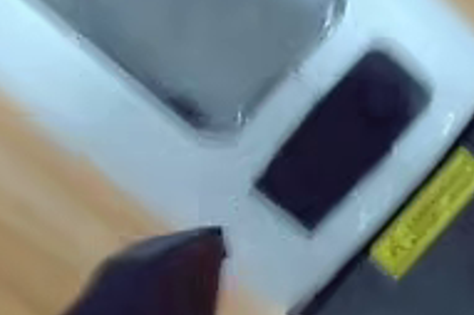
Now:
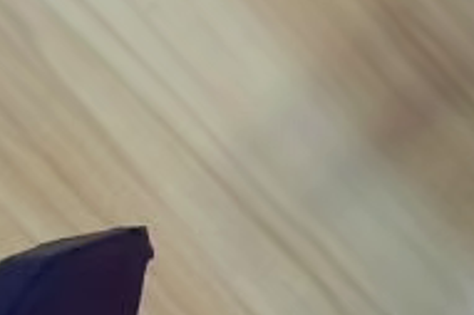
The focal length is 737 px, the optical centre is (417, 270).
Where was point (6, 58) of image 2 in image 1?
out of view
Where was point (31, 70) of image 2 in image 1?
out of view
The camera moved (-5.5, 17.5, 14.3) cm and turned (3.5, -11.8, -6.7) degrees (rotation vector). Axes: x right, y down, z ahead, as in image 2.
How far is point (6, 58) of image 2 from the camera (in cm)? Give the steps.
Same point in image 1: out of view, so can't triangulate
Estimated depth ≈ 27.0 cm
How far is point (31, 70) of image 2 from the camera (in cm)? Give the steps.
Same point in image 1: out of view, so can't triangulate
Estimated depth ≈ 27.0 cm
